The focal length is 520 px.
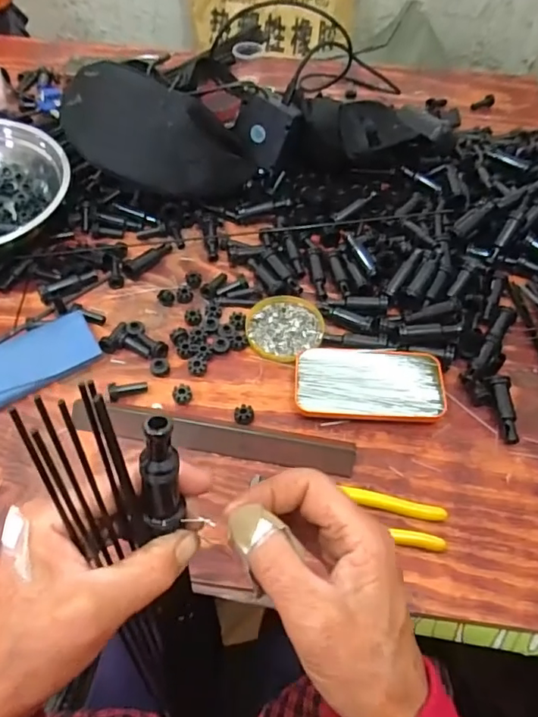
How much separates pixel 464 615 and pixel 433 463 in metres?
0.129

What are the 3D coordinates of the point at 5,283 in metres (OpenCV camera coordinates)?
(-0.304, -0.086, 0.603)

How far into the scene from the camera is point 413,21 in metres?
1.531

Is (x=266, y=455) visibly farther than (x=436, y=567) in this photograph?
Yes

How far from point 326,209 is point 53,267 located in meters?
0.342

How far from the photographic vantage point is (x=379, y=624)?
0.230 meters

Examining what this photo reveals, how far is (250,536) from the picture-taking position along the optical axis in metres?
0.244

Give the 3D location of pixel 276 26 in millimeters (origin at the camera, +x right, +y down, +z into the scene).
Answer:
(20, -943, 1485)

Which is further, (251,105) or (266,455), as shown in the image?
(251,105)

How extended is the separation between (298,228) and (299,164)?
0.480 ft

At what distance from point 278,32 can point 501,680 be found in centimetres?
166.5

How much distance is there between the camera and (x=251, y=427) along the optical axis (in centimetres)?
50.6

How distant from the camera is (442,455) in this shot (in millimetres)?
490

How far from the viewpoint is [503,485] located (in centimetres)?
47.5

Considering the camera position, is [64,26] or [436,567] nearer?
[436,567]

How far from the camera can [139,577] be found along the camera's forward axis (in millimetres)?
238

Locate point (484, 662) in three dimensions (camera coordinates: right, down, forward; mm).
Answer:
(415, 586, 1007)

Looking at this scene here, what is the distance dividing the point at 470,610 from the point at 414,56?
5.032 ft

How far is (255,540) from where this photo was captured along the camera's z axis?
0.795 ft

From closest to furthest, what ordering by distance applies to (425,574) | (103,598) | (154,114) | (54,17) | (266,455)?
1. (103,598)
2. (425,574)
3. (266,455)
4. (154,114)
5. (54,17)

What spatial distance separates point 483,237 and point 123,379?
1.485 feet

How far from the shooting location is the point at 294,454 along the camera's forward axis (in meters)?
0.485

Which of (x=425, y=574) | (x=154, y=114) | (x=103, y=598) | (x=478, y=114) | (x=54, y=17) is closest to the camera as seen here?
(x=103, y=598)
